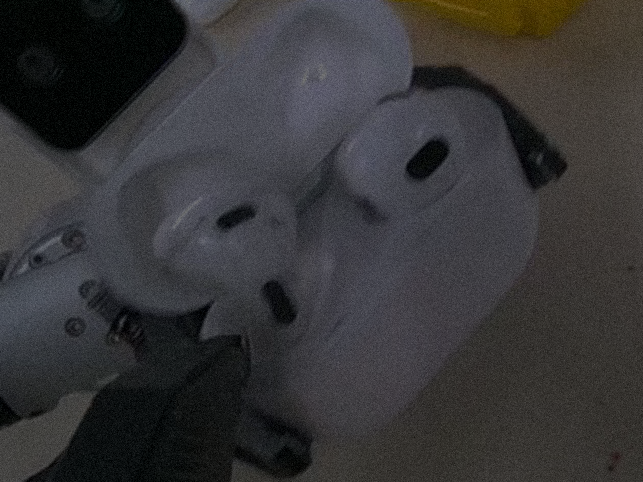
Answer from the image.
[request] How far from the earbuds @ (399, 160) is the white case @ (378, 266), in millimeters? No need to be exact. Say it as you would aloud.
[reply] nineteen millimetres
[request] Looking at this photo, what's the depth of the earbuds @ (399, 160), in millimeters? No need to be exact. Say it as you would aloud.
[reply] one hundred forty-six millimetres
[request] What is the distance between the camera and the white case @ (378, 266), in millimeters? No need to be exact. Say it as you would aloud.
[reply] one hundred forty-six millimetres
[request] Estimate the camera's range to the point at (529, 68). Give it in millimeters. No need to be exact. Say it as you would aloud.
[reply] three hundred forty-two millimetres
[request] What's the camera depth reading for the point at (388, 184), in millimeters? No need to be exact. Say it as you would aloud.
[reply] one hundred forty-six millimetres
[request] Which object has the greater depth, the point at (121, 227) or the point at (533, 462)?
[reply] the point at (533, 462)
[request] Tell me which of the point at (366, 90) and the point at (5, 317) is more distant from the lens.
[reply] the point at (5, 317)
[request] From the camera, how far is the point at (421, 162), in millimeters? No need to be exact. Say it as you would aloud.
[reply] one hundred forty-six millimetres
